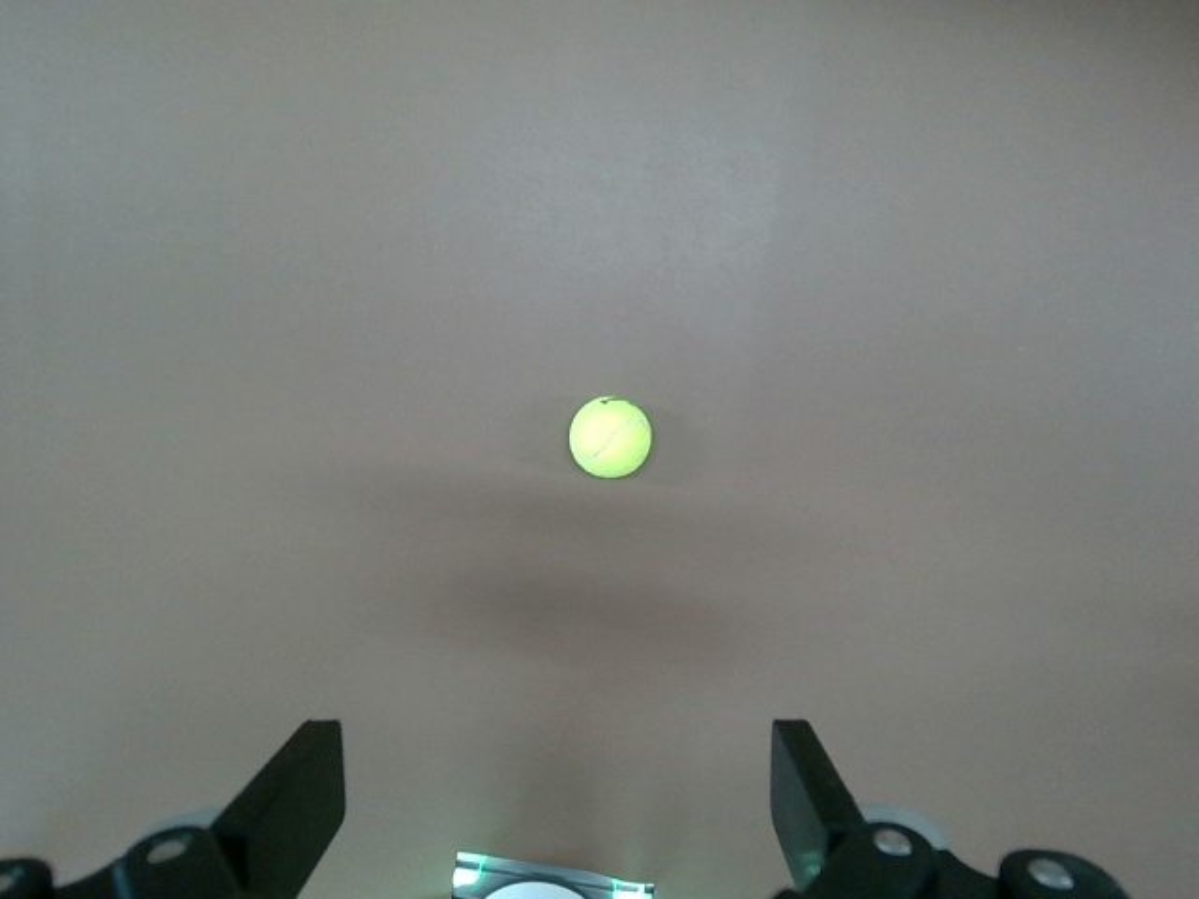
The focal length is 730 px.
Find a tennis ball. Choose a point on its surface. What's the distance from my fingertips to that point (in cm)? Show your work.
Where the fingertips would meet: at (559, 732), depth: about 16.4 cm
Tennis ball: at (609, 429), depth: about 57.6 cm
Ahead = object depth - fingertip depth = 57.6 - 16.4 = 41.2 cm
Right of the fingertips: about 1.4 cm
Down from the fingertips: about -8.4 cm
Total distance = sqrt(ahead^2 + right^2 + down^2) = sqrt(41.2^2 + 1.4^2 + (-8.4)^2) = 42.1 cm
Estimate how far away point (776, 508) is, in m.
0.63
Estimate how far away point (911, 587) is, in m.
0.64
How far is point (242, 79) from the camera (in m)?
0.57
